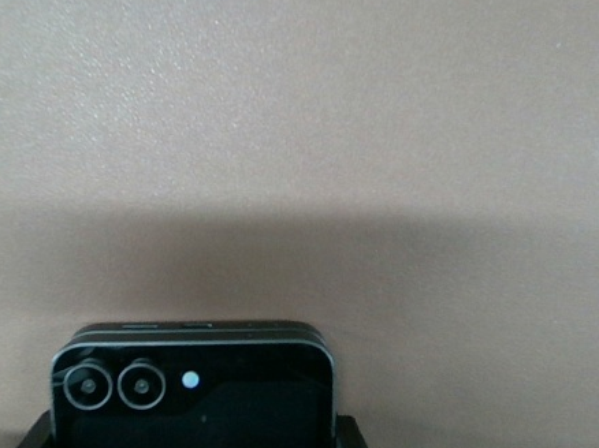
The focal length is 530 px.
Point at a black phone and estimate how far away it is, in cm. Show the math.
Position in the image: (193, 429)
Endpoints: (55, 438), (334, 438)
Size in the image = 334 - 55 = 279 px
Actual size ≈ 7.0 cm
Distance = focal length * actual size / size in the image = 530 * 7.0 / 279 = 13.3 cm
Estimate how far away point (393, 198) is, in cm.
14.6
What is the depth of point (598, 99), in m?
0.143
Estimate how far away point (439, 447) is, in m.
0.155
